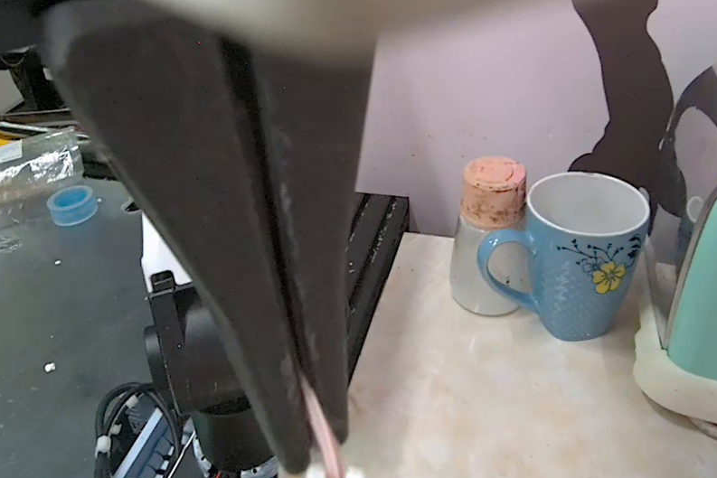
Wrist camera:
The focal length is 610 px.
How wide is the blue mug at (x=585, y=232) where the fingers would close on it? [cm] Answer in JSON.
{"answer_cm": 8.6}
